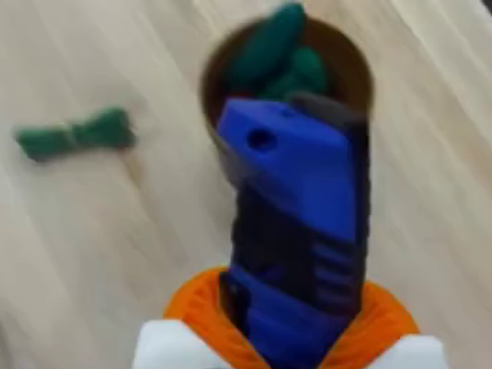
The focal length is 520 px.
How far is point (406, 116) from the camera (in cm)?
51.8
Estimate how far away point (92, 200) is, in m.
0.468
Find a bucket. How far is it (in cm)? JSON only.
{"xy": [283, 57], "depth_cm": 41.8}
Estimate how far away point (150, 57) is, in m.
0.508
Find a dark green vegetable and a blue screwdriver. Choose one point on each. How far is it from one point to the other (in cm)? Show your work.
Dark green vegetable: pixel (77, 137), depth ≈ 46.4 cm
Blue screwdriver: pixel (297, 212), depth ≈ 14.8 cm
Offset in the image plane ≈ 20.8 cm
Depth offset = 46.4 - 14.8 = 31.6 cm
Straight-line distance = sqrt(offset in the image plane^2 + depth offset^2) = sqrt(20.8^2 + 31.6^2) = 37.8 cm
